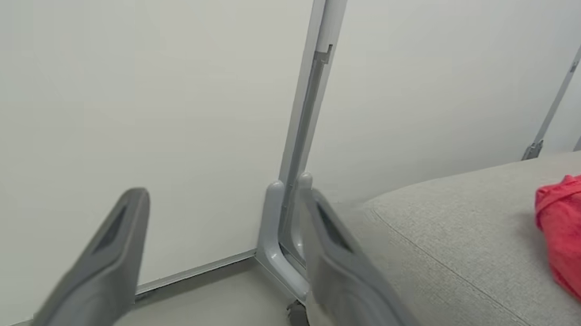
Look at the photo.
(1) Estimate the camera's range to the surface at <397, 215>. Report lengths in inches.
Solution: That's 20.8 in.
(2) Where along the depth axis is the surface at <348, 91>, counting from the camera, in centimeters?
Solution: Close to 78.4 cm.
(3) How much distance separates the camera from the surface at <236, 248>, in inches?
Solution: Estimated at 30.5 in.
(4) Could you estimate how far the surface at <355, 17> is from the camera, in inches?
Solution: The surface at <355, 17> sits about 28.0 in away.
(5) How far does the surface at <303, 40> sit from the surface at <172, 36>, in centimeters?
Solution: I get 23.4 cm.
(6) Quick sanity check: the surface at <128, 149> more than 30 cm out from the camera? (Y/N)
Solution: Y.
